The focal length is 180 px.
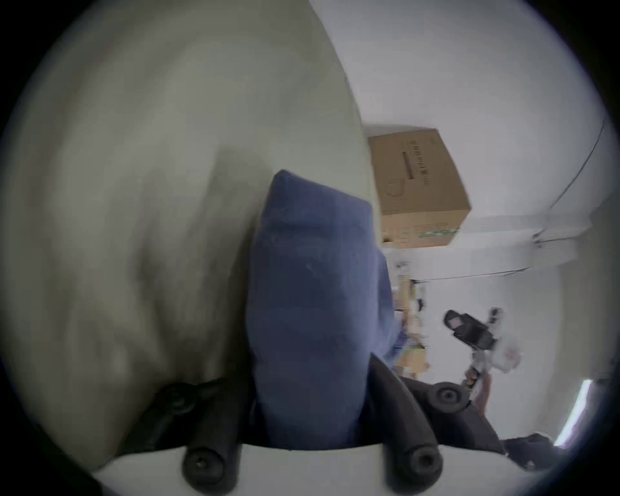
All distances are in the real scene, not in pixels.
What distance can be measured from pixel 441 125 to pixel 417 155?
29.8cm

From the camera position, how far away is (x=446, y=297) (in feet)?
7.791

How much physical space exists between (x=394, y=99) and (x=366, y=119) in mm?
218

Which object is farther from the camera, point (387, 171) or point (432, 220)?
point (387, 171)

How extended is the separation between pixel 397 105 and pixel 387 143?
271mm

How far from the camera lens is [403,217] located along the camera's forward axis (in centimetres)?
82.6

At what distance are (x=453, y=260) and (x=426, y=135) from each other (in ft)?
7.328

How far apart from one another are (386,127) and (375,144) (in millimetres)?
138

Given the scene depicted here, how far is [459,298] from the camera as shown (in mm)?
2262

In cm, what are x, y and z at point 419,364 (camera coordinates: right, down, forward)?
(149.2, 157.9, 190.2)

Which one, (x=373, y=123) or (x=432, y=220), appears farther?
(x=373, y=123)

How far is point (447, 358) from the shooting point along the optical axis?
202.8 cm

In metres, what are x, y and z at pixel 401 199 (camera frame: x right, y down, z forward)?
(0.460, -0.248, 0.834)

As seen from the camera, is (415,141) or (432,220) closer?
(432,220)

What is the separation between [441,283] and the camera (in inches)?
97.21

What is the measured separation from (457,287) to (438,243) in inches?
84.34

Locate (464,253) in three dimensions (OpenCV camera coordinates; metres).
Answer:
(2.395, 0.069, 2.192)

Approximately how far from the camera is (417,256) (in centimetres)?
254.4

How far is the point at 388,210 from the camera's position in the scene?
850 mm

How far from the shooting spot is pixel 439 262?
7.846 feet

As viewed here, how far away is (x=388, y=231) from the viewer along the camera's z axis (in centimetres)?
97.3
